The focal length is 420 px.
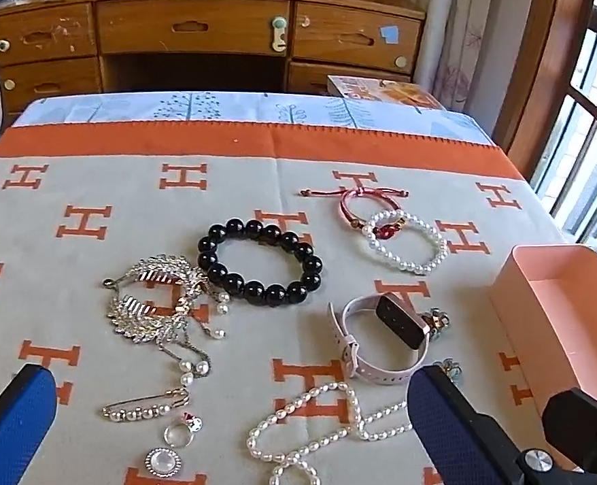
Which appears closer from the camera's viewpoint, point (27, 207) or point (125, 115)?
point (27, 207)

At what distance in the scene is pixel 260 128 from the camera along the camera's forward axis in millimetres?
475

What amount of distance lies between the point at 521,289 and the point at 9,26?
4.014 ft

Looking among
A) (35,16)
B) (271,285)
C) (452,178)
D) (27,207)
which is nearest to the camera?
(271,285)

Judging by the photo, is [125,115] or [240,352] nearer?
[240,352]

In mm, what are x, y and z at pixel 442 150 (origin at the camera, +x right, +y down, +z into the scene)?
(185, -114, 500)

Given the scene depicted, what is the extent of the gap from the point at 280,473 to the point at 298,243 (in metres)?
0.18

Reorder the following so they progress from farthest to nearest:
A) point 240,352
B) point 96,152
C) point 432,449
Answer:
point 96,152 > point 240,352 > point 432,449

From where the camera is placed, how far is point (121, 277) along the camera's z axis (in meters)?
0.29

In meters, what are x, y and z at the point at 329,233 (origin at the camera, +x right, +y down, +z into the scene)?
(0.027, -0.008, 0.359)

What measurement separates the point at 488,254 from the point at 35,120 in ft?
1.83

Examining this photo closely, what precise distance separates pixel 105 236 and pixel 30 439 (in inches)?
10.52

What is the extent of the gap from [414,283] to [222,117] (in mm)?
310

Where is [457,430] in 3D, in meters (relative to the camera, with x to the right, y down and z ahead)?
(0.039, 0.043, 0.086)

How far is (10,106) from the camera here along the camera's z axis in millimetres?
963

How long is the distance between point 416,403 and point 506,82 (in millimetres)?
988

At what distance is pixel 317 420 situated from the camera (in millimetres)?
237

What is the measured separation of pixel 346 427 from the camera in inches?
9.21

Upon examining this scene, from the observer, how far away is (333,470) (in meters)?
0.21

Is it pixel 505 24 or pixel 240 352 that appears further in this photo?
pixel 505 24

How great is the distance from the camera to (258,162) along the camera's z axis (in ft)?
1.39

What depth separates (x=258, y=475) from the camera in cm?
20.7

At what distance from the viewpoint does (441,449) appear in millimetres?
92
